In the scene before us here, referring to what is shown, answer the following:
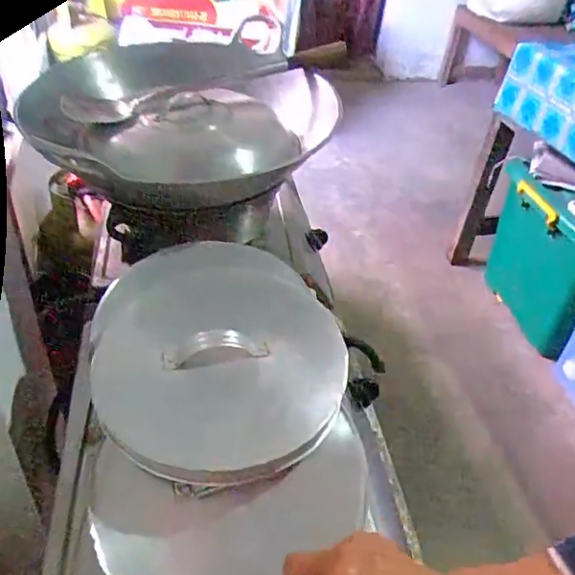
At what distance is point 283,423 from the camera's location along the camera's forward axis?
539 millimetres

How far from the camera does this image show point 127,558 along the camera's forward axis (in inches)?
18.05

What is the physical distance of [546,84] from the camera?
1253 millimetres

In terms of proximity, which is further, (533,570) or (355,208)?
(355,208)

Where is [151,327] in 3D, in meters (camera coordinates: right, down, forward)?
(-0.138, 0.040, 0.554)

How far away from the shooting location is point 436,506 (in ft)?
4.005

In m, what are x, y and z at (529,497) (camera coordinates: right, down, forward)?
(0.560, 0.487, 1.265)

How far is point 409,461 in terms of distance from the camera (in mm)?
1283

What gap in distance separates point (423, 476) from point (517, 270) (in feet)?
2.203

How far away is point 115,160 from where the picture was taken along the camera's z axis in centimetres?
74.7

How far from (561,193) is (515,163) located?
7.91 inches

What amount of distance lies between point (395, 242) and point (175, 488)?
1423 millimetres

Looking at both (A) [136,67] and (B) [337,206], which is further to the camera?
(B) [337,206]

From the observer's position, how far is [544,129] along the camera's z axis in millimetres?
1287

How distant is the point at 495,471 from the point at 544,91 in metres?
0.894

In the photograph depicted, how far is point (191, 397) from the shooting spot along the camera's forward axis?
1.752 ft

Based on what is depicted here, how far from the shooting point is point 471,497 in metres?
1.243

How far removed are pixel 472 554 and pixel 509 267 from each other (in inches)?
30.95

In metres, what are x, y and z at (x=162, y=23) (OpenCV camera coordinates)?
(-0.504, -1.064, 2.201)

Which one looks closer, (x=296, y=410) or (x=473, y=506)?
(x=296, y=410)

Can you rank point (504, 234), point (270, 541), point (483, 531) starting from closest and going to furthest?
1. point (270, 541)
2. point (483, 531)
3. point (504, 234)

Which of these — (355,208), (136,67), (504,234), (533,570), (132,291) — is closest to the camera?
(533,570)

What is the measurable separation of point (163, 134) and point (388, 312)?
97.1cm
